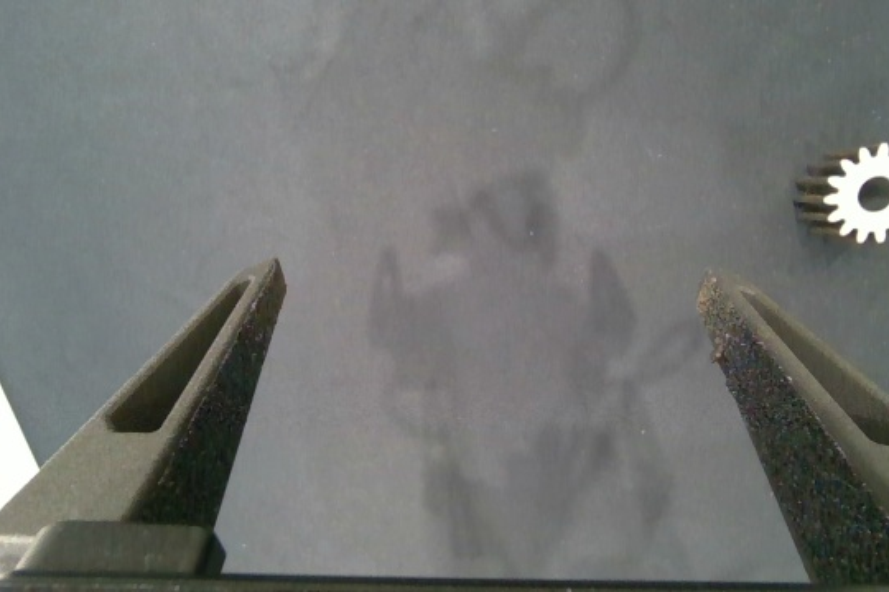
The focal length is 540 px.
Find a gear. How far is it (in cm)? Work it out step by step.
Pixel: (832, 211)
Endpoints: (853, 155), (873, 233)
Apparent span = √((873 − 853)² + (233 − 155)²) = 81 px
True span ≈ 3.5 cm
Depth = focal length × true span / apparent span = 540 × 3.5 / 81 = 23.3 cm
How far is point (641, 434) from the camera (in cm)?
28.6
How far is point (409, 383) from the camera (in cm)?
29.2
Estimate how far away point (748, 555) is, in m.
0.294
